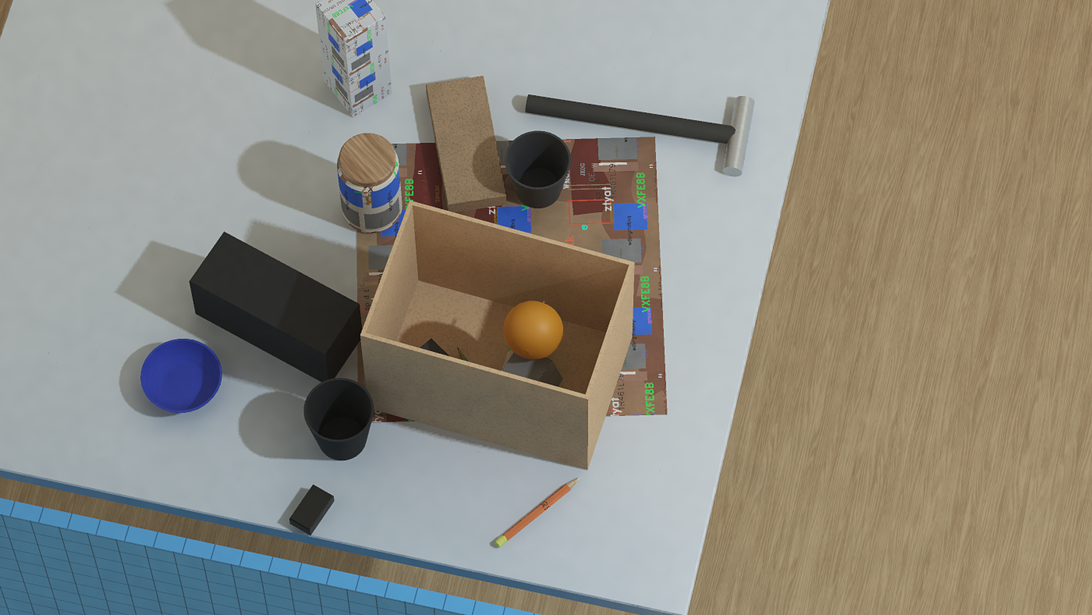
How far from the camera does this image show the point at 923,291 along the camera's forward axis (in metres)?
6.222

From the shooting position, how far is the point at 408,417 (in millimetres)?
5215

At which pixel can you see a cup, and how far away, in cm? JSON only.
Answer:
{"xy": [537, 167], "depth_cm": 537.5}

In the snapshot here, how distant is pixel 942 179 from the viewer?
6.308 meters

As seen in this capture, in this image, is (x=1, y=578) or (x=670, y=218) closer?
(x=1, y=578)

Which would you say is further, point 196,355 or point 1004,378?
point 1004,378

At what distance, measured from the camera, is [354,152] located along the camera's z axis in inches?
205.89

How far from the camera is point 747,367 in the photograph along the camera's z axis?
6167 millimetres

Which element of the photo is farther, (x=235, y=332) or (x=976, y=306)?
(x=976, y=306)

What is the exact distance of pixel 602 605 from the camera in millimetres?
5131

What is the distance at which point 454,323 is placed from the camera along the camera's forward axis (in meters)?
5.278

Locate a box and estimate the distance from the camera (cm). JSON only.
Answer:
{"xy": [354, 52], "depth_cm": 527.2}

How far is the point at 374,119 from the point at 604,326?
0.446 metres

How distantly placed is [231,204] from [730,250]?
0.671 m

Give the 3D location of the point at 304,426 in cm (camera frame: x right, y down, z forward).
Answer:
(-31.5, 15.5, 521.9)

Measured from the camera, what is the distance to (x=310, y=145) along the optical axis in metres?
5.400

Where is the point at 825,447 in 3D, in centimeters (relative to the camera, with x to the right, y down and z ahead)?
(42.7, 21.4, 610.8)

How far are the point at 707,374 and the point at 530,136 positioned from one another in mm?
397

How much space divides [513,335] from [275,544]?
1.076 m
